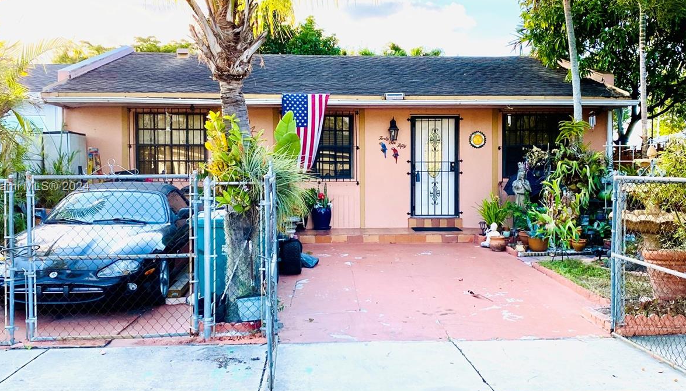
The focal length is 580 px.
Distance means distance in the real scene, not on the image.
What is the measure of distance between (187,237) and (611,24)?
14446mm

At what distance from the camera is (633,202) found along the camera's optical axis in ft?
25.7

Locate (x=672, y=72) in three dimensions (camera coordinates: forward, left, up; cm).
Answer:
(1693, -994, 371)

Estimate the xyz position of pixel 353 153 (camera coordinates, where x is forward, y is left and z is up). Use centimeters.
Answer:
(1258, -24, 91)

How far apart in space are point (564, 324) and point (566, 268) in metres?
2.77

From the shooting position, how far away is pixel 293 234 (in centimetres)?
1039

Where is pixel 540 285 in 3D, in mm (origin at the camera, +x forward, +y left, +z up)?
(8019, -2788, -1260)

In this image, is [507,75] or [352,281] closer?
[352,281]

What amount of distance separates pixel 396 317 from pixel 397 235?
5.44 metres

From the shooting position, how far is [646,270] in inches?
325

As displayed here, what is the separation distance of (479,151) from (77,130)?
8534mm

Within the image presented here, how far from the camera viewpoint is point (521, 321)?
626cm

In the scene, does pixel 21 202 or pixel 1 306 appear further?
pixel 21 202

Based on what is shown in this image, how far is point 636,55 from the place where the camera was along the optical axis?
55.5 ft

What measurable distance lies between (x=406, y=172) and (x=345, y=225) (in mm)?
1774

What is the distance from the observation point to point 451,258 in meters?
10.1

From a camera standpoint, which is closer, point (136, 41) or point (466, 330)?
point (466, 330)

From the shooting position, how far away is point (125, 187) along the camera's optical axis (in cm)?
783

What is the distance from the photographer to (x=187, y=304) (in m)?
6.88

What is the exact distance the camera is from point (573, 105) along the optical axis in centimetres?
1170

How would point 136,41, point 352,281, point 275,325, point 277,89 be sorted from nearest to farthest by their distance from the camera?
point 275,325, point 352,281, point 277,89, point 136,41

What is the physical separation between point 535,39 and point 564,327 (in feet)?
41.7

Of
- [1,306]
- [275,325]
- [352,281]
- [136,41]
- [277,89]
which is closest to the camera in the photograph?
[275,325]
